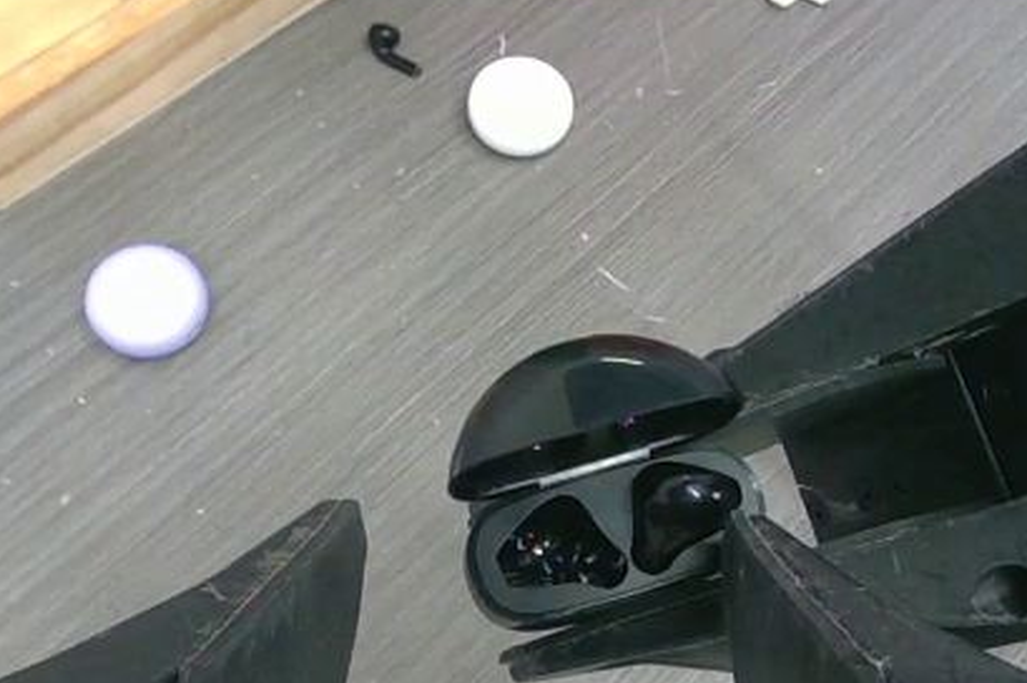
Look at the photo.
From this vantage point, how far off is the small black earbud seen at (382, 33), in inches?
18.5 inches.
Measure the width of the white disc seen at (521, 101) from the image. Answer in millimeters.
49 millimeters.
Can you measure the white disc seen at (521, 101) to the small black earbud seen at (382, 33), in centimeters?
7.7 centimeters.
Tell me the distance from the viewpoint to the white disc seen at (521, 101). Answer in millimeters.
459 millimeters.
